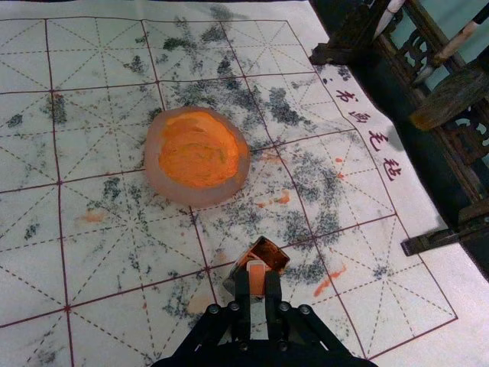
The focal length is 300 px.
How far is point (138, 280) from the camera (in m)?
0.22
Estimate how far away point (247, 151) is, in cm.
27.8
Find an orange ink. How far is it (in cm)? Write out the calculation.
Position in the image: (199, 156)
Endpoints: (161, 150), (238, 150)
Apparent size = 238 − 161 = 77 px
True size ≈ 6.8 cm
Depth = focal length × true size ÷ apparent size = 300 × 6.8 ÷ 77 = 26.5 cm
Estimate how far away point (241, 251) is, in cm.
24.5
